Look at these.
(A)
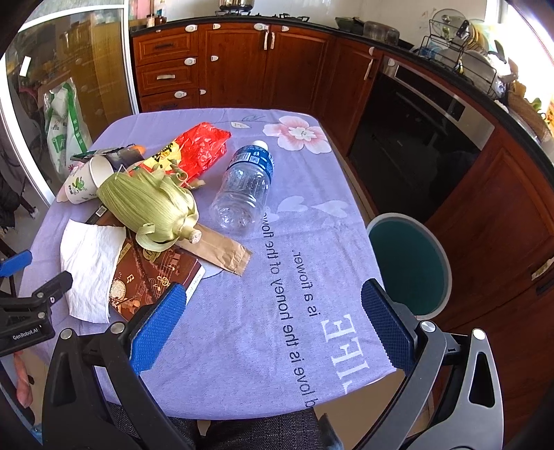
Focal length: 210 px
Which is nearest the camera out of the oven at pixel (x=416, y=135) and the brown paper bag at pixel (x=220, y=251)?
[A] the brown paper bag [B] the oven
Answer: [A] the brown paper bag
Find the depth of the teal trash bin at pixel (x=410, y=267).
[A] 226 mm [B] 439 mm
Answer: [B] 439 mm
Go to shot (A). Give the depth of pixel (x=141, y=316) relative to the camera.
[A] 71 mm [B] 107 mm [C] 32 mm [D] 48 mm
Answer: [A] 71 mm
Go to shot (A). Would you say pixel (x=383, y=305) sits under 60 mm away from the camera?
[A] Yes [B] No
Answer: [B] No
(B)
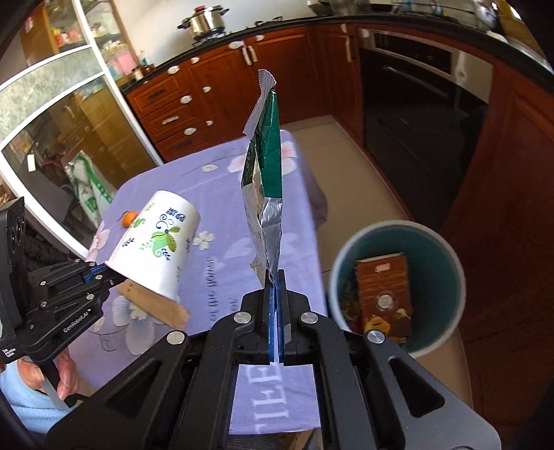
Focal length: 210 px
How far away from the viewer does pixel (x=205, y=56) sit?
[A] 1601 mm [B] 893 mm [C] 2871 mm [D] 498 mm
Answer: [B] 893 mm
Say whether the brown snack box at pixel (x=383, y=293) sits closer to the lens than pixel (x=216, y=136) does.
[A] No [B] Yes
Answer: [B] Yes
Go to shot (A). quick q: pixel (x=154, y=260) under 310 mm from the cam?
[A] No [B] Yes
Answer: [B] Yes
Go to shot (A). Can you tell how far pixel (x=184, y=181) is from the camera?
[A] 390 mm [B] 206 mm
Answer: [B] 206 mm
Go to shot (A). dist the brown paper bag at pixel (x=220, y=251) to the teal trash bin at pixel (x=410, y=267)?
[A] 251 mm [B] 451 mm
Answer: [B] 451 mm
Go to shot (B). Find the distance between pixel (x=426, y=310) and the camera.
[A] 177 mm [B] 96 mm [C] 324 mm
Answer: [C] 324 mm
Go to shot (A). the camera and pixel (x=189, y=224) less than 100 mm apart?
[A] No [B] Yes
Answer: [A] No
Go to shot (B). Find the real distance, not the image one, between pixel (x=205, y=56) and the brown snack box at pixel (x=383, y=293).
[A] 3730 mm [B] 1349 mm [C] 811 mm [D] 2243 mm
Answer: [B] 1349 mm
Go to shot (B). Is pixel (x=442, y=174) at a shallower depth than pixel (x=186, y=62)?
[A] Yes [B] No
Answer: [A] Yes
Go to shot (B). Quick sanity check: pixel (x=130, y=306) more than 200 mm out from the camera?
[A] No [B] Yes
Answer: [B] Yes
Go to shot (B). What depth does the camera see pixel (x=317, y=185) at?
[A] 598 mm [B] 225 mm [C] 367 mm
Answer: [A] 598 mm
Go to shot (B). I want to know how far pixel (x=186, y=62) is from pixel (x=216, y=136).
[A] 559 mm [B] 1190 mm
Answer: [A] 559 mm
